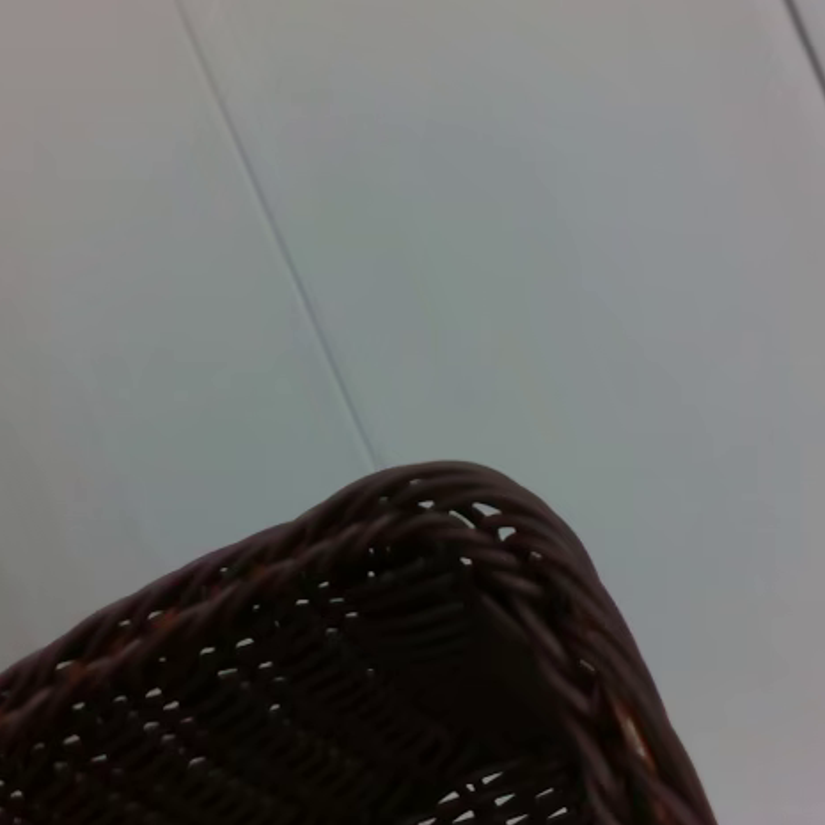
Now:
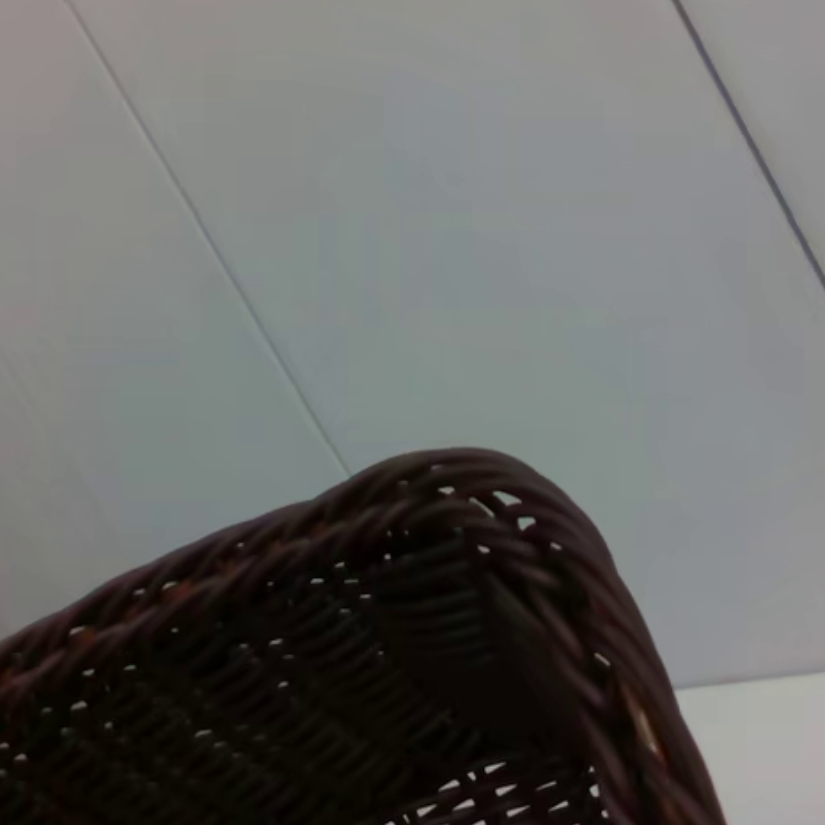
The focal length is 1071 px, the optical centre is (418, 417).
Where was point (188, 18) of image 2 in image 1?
[328, 93]
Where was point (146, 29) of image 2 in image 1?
[283, 98]
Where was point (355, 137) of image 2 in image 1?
[485, 230]
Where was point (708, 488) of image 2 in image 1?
[823, 643]
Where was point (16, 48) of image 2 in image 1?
[148, 101]
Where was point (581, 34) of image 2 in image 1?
[742, 157]
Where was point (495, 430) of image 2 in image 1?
[594, 546]
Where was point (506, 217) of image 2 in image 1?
[635, 331]
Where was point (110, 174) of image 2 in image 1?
[225, 235]
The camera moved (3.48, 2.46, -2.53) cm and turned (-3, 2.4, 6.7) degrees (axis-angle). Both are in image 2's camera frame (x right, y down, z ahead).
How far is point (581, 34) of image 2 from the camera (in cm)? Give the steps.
In image 1: (742, 157)
Lens distortion: small
Corrected for the turn = (742, 157) rotated by (3, -2.4, -6.7) degrees = (662, 66)
Shift in x = 662 - 581 = 81 px
Pixels from centre = 662 - 418 = 244 px
Depth = (focal length * move right - pixels from centre * move ahead) / shift = (1071 * 3.48 - 244 * (-2.53)) / 81 = (3727.08 - (-617.32)) / 81 = 4344.4 / 81 = 53.6 cm
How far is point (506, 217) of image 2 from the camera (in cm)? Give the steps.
In image 1: (635, 331)
Lens distortion: small
Corrected for the turn = (635, 331) rotated by (3, -2.4, -6.7) degrees = (575, 253)
Shift in x = 575 - 506 = 69 px
Pixels from centre = 575 - 418 = 157 px
Depth = (focal length * move right - pixels from centre * move ahead) / shift = (1071 * 3.48 - 157 * (-2.53)) / 69 = (3727.08 - (-397.21)) / 69 = 4124.29 / 69 = 59.8 cm
